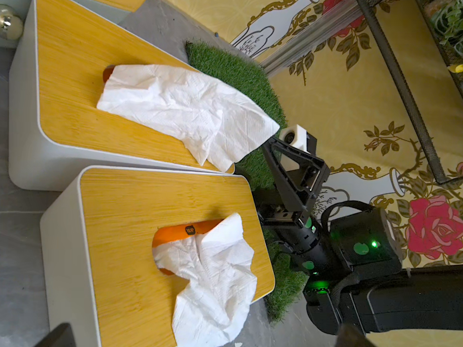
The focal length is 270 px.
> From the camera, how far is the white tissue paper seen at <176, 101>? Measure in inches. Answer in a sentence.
Measured from the camera, the white tissue paper seen at <176, 101> is 8.5 inches away.
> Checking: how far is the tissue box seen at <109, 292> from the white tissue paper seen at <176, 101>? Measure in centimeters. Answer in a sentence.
distance from the tissue box seen at <109, 292> to the white tissue paper seen at <176, 101> is roughly 14.1 centimeters
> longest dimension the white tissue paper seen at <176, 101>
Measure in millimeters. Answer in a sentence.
The estimate for the length of the white tissue paper seen at <176, 101> is 133 millimeters.
